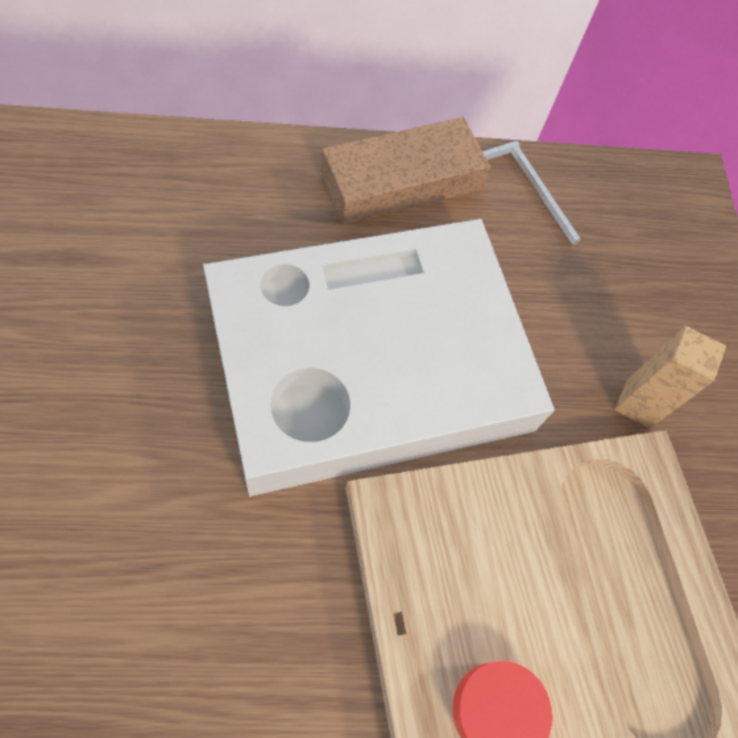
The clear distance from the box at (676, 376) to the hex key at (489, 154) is 9.7 cm.
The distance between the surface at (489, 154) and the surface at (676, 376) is 20.5 cm.
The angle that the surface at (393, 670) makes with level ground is 0 deg.
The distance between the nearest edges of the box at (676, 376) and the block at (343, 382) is 5.1 cm.
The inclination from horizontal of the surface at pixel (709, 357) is 0 deg.
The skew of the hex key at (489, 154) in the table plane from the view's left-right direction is 65 deg.
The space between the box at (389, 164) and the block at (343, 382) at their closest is 3.4 cm.
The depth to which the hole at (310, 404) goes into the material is 2.1 cm.
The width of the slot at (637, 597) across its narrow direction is 5.1 cm.
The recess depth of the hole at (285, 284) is 1.3 cm.
